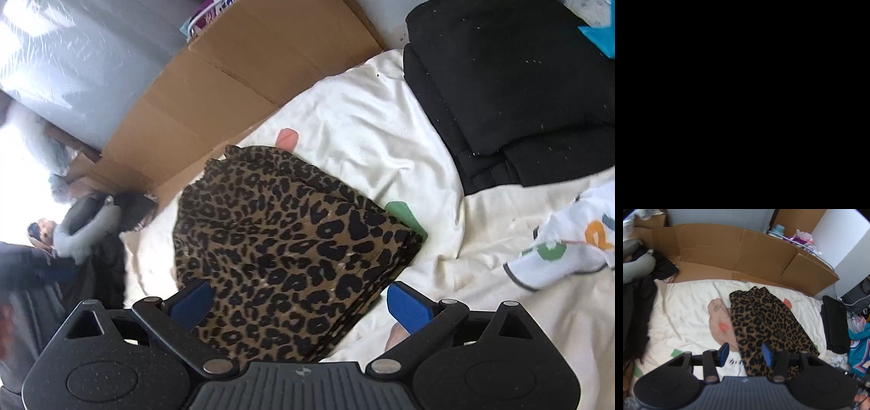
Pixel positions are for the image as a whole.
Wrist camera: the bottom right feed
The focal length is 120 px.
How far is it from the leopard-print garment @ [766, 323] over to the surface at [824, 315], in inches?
Around 13.0 inches.
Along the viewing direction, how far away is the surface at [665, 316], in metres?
Around 0.329 metres.
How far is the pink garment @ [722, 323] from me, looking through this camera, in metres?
Around 0.369 metres.
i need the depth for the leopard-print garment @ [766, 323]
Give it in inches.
Around 14.9 inches.
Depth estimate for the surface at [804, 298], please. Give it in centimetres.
Around 48.6 centimetres.
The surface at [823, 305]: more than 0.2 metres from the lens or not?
Yes.
